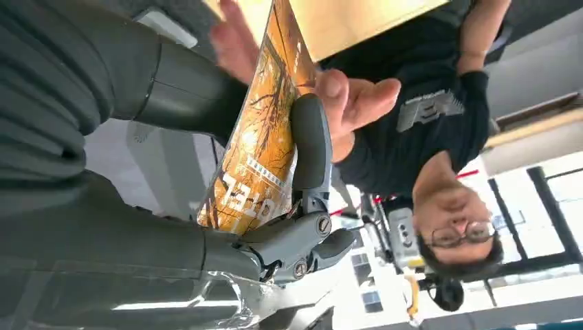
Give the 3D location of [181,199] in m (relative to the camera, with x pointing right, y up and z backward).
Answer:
(-0.430, -0.123, -1.152)

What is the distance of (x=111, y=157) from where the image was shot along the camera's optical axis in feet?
8.505

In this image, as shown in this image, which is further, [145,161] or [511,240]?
[511,240]

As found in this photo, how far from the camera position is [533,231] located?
12.194 feet

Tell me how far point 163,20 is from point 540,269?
4863 millimetres

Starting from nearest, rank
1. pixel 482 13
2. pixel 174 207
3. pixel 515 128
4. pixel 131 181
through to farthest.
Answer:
1. pixel 482 13
2. pixel 174 207
3. pixel 515 128
4. pixel 131 181

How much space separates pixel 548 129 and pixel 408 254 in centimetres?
155.9

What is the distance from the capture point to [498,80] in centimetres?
246.0

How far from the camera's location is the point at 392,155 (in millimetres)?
766

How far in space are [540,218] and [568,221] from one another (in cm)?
30.7

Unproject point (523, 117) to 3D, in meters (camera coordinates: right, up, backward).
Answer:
(1.753, 0.379, -2.228)

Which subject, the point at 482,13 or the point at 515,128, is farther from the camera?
the point at 515,128

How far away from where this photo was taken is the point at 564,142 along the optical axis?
2.185m

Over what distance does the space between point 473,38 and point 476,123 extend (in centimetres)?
24.3

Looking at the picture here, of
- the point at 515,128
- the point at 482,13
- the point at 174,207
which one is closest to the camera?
the point at 482,13

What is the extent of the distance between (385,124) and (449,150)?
0.189m

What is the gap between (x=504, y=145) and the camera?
235.8 centimetres

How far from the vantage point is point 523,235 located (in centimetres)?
375.3

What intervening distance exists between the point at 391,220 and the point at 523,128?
52.50 inches

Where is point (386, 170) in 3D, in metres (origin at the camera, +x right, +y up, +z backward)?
(0.245, -0.008, -0.774)

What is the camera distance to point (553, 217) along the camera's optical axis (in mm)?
3661

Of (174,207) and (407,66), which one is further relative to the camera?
(174,207)

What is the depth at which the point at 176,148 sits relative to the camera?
48.78 inches
